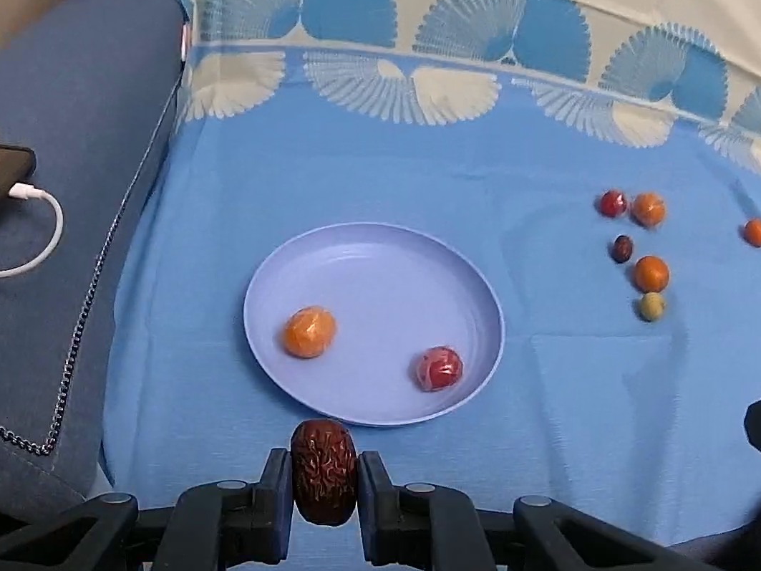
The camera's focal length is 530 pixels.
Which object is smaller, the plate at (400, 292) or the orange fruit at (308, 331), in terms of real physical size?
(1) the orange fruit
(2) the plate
1
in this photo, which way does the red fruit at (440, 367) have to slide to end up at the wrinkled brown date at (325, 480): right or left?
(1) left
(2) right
1
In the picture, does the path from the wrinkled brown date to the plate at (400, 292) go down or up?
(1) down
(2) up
2
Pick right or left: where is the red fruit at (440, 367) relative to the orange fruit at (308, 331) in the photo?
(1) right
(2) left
1
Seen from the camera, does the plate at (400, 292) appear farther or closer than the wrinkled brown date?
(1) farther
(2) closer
1
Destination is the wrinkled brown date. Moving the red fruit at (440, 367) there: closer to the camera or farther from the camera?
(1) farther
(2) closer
2
